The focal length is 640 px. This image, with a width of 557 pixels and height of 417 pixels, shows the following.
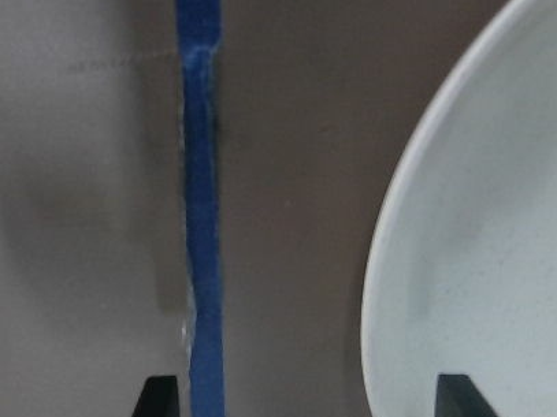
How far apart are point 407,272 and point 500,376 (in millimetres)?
48

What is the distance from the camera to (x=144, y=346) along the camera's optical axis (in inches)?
6.25

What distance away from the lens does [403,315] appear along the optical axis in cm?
16.2

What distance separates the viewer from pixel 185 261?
0.153m

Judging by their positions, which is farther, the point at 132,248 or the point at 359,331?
the point at 359,331

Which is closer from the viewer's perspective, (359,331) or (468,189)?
(468,189)

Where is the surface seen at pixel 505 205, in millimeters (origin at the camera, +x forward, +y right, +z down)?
(156, 55, -1)

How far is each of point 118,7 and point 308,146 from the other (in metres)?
0.051

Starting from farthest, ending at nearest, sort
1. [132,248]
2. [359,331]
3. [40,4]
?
[359,331] → [132,248] → [40,4]

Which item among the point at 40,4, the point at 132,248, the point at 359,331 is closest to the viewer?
the point at 40,4

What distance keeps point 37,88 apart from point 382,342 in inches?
4.00

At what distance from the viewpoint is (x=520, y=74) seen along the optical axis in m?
0.144

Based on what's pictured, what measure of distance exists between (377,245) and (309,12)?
0.056 metres

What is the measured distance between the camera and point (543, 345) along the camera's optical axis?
176 millimetres

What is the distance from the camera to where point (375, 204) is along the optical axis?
160 mm

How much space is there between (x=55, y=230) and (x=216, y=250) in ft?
0.122

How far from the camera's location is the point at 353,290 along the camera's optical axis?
0.168 m

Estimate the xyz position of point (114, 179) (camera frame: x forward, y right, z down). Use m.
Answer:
(0.141, -0.036, -0.006)

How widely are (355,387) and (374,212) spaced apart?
0.054 meters

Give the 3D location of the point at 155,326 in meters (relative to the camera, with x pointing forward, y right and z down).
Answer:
(0.157, -0.031, 0.029)

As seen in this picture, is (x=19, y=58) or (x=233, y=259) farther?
(x=233, y=259)

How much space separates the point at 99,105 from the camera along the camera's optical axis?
13.4 cm

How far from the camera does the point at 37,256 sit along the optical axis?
0.143 meters
